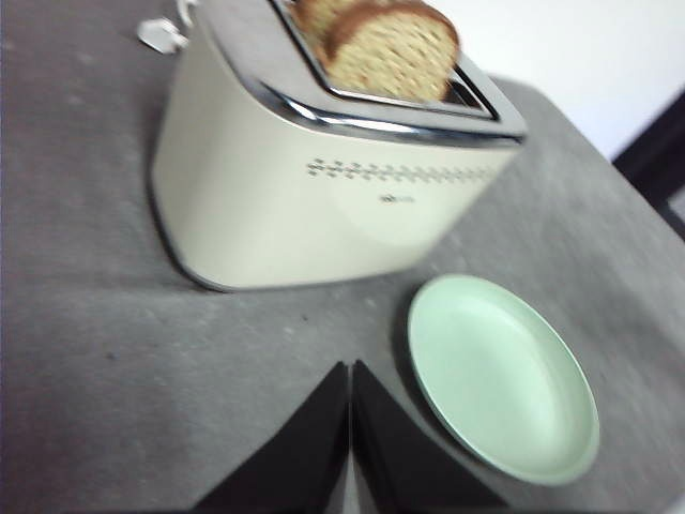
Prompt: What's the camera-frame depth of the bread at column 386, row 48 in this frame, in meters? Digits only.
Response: 0.311

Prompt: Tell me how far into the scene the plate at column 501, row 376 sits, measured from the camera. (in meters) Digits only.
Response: 0.466

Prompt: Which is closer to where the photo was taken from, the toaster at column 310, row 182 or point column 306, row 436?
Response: point column 306, row 436

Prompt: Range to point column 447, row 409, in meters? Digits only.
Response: 0.402

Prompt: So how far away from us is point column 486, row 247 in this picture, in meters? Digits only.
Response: 0.606

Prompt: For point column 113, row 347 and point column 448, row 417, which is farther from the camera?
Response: point column 448, row 417

